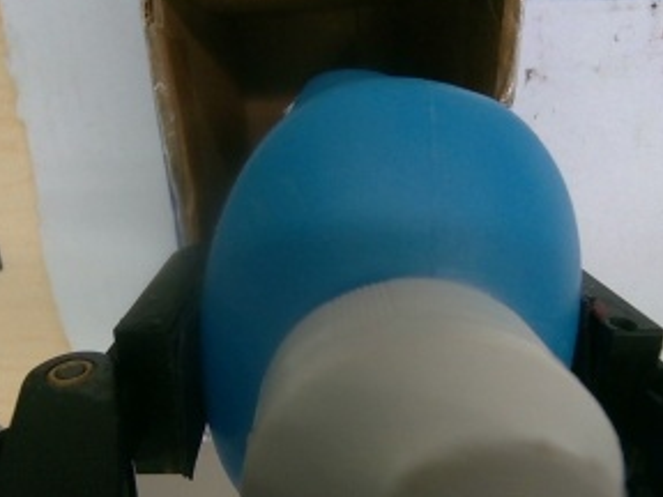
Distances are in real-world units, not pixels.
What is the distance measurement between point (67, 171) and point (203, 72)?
18.0 centimetres

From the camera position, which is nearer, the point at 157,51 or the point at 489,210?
the point at 489,210

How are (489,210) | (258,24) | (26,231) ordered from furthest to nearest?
1. (26,231)
2. (258,24)
3. (489,210)

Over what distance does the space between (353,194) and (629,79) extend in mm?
303

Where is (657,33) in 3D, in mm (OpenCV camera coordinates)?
(189, -125, 293)

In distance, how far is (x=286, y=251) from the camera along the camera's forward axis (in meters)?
0.072

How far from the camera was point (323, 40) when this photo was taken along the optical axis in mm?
284

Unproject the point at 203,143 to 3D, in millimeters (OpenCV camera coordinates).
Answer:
(-45, -37, 172)

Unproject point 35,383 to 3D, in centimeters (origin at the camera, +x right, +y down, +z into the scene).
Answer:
(-4.0, 1.8, 6.5)

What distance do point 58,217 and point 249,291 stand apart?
0.299 meters

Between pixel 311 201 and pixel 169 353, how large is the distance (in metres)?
0.030

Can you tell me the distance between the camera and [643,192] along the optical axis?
32.5 centimetres

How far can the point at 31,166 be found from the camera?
12.35 inches

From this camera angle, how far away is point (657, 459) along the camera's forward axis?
0.069 m

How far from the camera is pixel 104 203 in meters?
0.318

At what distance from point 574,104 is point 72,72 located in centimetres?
30.3

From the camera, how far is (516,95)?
0.301 m

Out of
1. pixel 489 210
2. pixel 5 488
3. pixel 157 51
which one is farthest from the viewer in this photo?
pixel 157 51

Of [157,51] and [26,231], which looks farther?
[26,231]

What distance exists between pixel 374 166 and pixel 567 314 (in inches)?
1.52

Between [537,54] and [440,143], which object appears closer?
[440,143]

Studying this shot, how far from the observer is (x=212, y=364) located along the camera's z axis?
7.9 cm

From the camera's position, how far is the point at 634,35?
0.960ft
